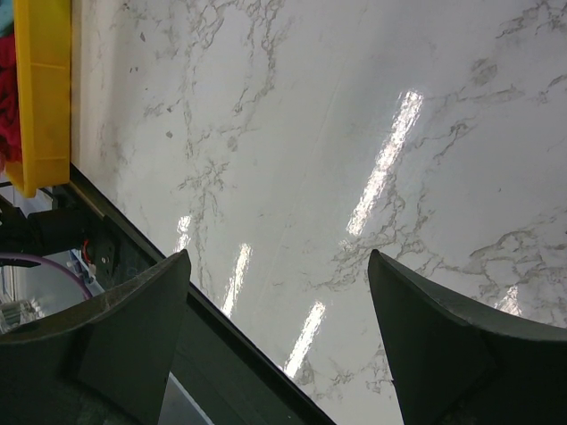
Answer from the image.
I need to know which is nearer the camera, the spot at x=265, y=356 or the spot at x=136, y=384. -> The spot at x=136, y=384
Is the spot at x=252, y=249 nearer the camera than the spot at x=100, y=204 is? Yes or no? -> Yes
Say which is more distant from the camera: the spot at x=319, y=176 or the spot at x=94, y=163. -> The spot at x=94, y=163
